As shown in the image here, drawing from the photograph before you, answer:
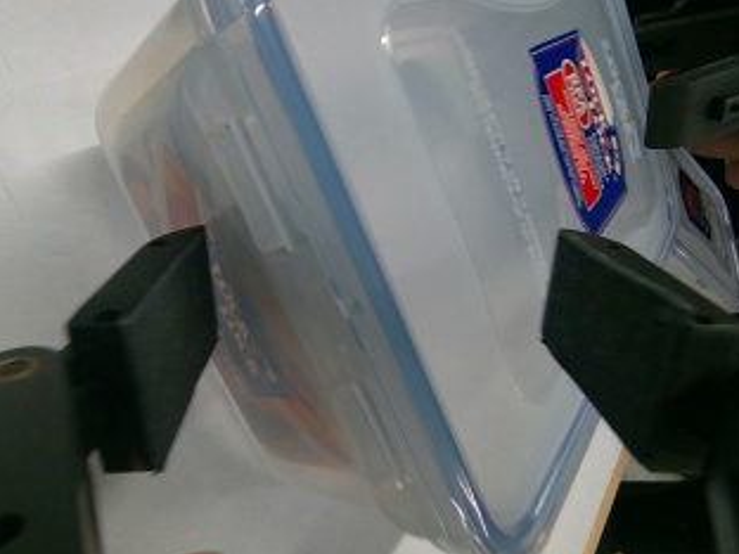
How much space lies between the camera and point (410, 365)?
0.273ft

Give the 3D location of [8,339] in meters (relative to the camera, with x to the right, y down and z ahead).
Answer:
(-0.076, 0.013, 0.104)

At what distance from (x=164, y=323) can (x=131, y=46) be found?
0.106 metres

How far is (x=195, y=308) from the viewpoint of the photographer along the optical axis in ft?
0.297

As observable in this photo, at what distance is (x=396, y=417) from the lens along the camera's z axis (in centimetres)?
8.7

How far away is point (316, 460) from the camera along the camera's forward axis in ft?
0.413

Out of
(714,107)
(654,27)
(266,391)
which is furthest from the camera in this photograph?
(654,27)

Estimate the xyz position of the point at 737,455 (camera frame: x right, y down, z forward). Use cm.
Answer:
(4.7, 2.3, 6.8)

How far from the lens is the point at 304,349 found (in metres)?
0.093

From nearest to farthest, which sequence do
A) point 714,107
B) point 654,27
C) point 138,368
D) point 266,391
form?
1. point 138,368
2. point 266,391
3. point 714,107
4. point 654,27

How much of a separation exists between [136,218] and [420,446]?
0.304ft

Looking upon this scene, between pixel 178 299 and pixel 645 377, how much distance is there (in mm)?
74

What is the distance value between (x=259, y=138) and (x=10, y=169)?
0.249 ft

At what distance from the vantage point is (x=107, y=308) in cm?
7.0

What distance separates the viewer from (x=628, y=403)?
0.084 m

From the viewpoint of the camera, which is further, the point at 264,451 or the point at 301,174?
the point at 264,451

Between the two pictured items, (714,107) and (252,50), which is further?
(714,107)

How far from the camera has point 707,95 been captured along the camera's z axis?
6.89 inches

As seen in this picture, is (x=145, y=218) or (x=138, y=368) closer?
(x=138, y=368)

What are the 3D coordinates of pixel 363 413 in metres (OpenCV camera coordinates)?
(-0.001, 0.024, 0.091)

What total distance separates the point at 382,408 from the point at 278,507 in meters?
0.065

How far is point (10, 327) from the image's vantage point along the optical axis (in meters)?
0.105

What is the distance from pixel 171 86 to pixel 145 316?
4.1 cm
